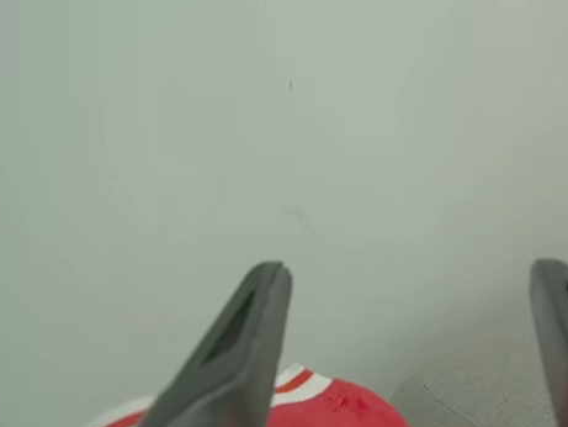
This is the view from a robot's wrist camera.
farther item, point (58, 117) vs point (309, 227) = point (309, 227)
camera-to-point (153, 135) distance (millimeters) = 657
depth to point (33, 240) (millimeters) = 627
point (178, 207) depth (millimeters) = 692
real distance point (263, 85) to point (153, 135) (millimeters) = 135
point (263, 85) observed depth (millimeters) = 701
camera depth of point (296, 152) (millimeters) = 745
